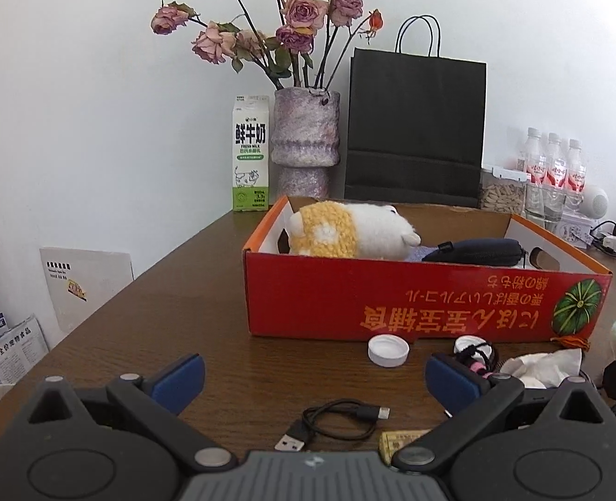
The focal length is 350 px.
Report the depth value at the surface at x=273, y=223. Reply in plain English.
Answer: From the viewpoint of this photo, the surface at x=273, y=223 is 34.1 cm away.
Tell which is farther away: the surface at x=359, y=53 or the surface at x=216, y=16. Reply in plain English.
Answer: In this photo, of the surface at x=359, y=53 and the surface at x=216, y=16, the more distant one is the surface at x=216, y=16.
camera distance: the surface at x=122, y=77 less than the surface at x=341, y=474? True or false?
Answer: false
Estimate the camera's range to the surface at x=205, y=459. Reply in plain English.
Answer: Relative to the camera, the surface at x=205, y=459 sits at a depth of 5.5 cm.
